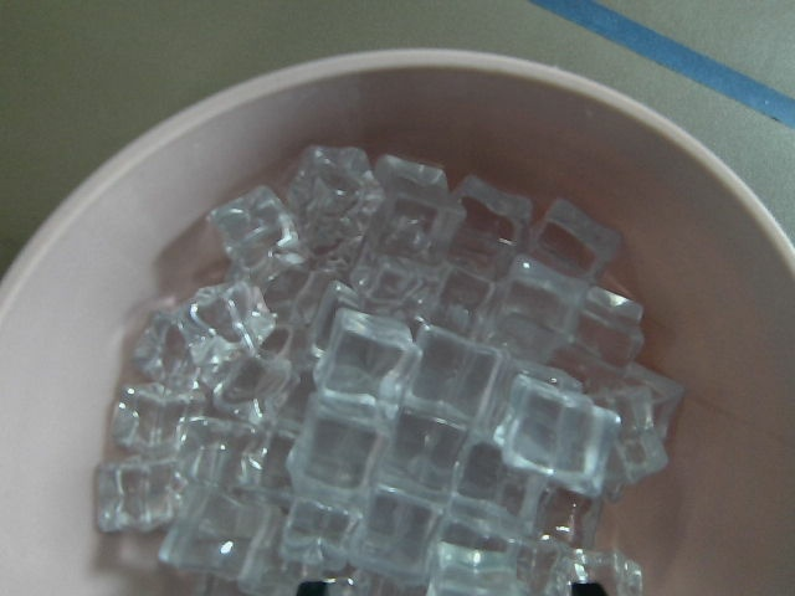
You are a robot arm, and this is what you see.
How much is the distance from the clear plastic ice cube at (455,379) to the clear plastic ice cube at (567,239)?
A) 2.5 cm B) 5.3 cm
B)

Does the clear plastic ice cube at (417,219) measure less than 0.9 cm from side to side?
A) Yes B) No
B)

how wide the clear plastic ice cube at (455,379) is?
2.2 cm

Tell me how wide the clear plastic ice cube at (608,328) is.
2.1 cm

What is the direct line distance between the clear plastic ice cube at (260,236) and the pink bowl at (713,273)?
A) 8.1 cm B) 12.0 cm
B)

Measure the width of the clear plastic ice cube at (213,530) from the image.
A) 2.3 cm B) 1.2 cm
A)

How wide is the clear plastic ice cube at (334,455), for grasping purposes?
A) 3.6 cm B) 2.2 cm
B)

